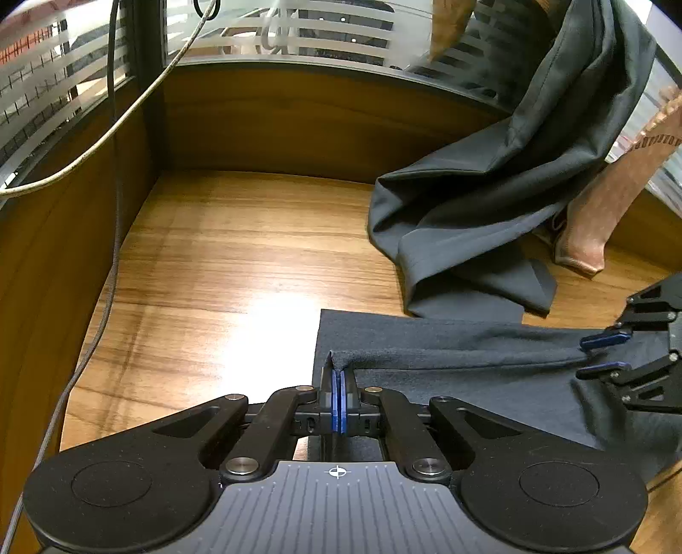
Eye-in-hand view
Tell me the distance between the camera and the spot at pixel (138, 138).
It's about 0.236 m away.
Tell me the distance between the camera and the spot at pixel (551, 382).
It's about 0.230 m away.
Tell me the distance between the camera and the spot at pixel (510, 54).
It's about 0.209 m away.
Tell me the distance between the camera and the spot at pixel (123, 337).
It's about 0.197 m away.
Tell me the distance between the camera and the spot at pixel (270, 40).
It's about 0.214 m away.
Tell me the distance between the camera and the spot at pixel (436, 155).
It's about 0.270 m away.
Tell me the distance between the camera and the spot at pixel (302, 36).
Its depth is about 0.214 m.
If you stretched a string from the spot at pixel (302, 36) straight to the spot at pixel (123, 337), how long would it be?
About 0.294 m, straight-line.
